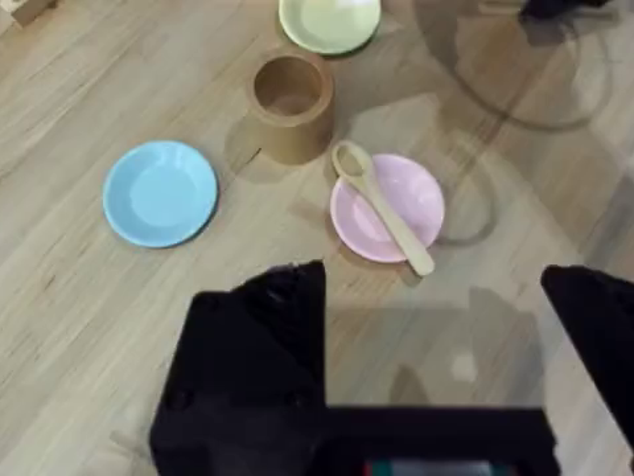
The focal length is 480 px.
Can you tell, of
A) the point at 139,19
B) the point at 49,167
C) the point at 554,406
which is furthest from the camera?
the point at 139,19

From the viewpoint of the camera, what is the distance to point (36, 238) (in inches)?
13.49

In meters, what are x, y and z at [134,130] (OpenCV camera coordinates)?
(-0.137, -0.081, 0.364)

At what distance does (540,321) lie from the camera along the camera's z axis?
0.321 metres

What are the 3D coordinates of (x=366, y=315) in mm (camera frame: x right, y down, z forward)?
(34, 52, 325)

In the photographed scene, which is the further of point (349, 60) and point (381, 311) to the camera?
point (349, 60)

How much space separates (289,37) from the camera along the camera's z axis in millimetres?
371

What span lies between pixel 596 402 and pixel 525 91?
22.8 centimetres

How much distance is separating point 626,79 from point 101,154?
1.328 ft

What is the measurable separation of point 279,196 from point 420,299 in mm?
124

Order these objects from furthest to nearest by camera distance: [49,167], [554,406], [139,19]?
1. [139,19]
2. [49,167]
3. [554,406]

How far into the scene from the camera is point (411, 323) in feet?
1.059

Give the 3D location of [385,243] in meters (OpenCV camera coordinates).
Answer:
(0.047, 0.004, 0.333)

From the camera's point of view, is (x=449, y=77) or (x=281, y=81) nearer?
(x=281, y=81)

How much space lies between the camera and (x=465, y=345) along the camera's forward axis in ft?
1.043

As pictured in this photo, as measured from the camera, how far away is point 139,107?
370 millimetres

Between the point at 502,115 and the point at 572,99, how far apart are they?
57 millimetres

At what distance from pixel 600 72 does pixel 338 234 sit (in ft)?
0.807

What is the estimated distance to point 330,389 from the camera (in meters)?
0.313

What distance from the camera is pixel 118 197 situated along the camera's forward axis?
1.121ft

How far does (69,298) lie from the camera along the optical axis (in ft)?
1.086

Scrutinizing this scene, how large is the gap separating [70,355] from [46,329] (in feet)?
0.080

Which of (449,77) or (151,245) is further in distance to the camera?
(449,77)
